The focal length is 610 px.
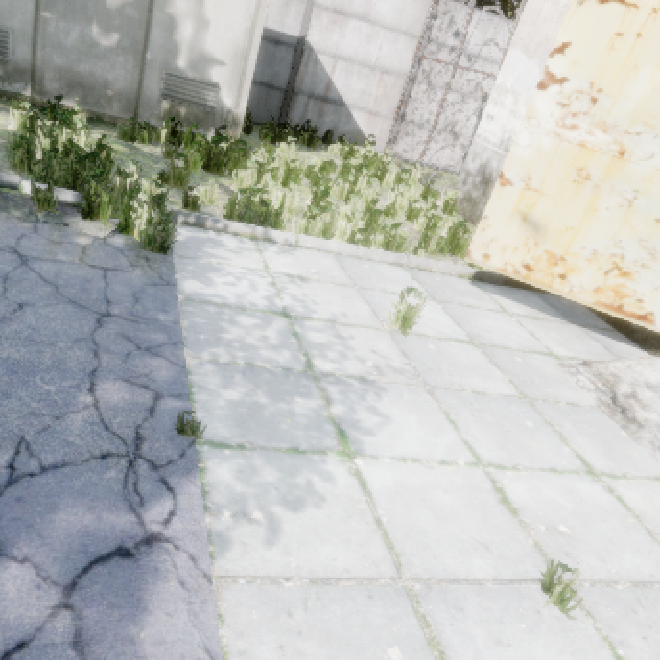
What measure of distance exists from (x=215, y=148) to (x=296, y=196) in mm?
1787

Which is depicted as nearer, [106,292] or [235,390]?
[235,390]

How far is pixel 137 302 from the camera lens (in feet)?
16.3

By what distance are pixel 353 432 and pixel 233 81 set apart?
28.9 feet

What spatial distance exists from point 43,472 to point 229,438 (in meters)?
1.10

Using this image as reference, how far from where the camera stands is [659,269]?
6.82 m

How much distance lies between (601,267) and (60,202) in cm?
591

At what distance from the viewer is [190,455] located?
344cm

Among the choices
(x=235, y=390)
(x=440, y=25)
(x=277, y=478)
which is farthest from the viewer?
(x=440, y=25)

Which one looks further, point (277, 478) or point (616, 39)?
point (616, 39)

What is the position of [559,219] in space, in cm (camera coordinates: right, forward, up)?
(247, 697, 117)

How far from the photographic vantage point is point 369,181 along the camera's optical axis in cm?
1172

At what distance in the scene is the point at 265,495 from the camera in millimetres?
3328

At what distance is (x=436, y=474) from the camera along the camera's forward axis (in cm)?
401

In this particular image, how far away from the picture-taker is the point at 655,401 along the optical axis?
5.95m

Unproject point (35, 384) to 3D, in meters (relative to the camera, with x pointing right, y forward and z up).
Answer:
(-1.79, 3.59, -0.34)

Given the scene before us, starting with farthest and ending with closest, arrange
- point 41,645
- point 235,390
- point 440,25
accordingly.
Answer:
point 440,25
point 235,390
point 41,645

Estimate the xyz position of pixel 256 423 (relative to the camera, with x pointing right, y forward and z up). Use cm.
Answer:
(-49, 393, -61)

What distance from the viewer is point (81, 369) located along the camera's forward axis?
12.7 feet

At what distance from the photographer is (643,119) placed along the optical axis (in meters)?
6.46

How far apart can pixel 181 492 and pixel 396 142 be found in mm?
14594

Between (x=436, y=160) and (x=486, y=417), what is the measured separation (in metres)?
13.1
